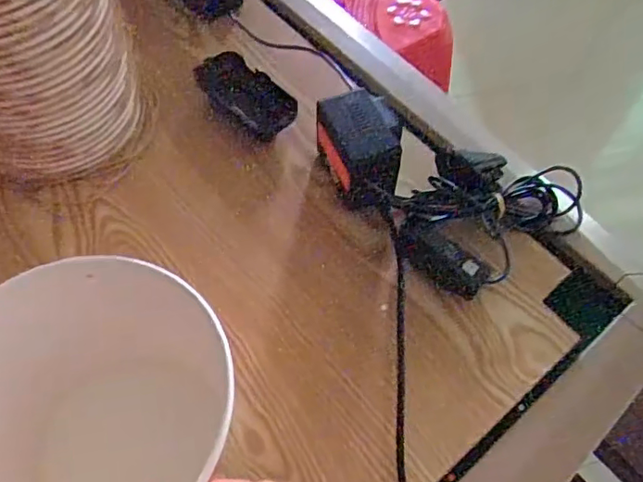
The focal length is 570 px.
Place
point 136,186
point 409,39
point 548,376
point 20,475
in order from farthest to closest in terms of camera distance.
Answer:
point 409,39
point 136,186
point 548,376
point 20,475

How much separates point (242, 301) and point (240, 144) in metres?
0.16

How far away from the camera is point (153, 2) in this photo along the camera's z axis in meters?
0.62

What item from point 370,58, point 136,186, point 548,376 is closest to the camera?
point 548,376

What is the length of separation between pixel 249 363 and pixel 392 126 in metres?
0.22

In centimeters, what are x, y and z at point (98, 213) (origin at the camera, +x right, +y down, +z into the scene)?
(-19.5, -2.4, 49.8)

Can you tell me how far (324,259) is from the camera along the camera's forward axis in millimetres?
490

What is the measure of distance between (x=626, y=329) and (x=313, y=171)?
299 millimetres

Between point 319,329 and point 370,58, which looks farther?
point 370,58

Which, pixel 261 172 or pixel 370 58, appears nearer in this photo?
pixel 261 172

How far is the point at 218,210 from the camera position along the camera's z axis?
1.689 feet

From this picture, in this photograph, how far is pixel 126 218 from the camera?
1.634ft

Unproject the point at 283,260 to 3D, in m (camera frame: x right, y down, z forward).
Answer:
(-0.032, 0.016, 0.492)

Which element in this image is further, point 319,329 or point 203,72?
point 203,72

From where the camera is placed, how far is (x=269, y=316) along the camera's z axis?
46.2cm

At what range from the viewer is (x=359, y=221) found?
1.635ft

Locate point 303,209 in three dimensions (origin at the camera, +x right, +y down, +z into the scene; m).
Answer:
(-0.016, -0.028, 0.515)

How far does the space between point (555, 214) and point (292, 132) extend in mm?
260

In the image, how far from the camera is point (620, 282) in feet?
1.61

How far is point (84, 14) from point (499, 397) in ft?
1.39

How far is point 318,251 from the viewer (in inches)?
19.45

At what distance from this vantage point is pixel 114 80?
493mm

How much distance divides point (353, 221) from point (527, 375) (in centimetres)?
18.8
